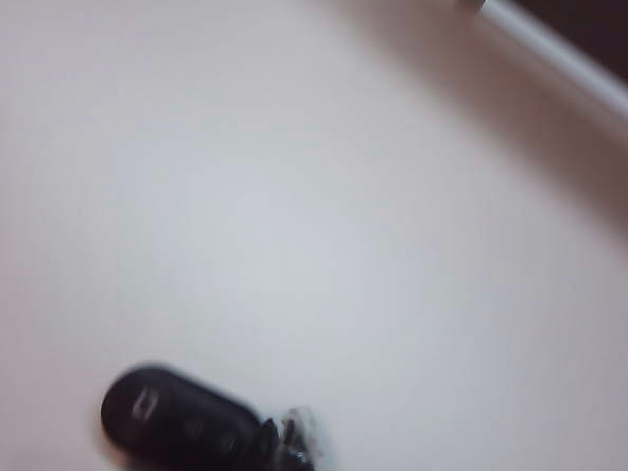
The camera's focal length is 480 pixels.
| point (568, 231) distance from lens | 32.7 cm |
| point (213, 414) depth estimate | 20.3 cm |
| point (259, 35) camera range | 35.3 cm |
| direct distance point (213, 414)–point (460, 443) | 12.2 cm |
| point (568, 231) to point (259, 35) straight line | 25.7 cm |
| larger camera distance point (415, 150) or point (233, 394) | point (415, 150) |
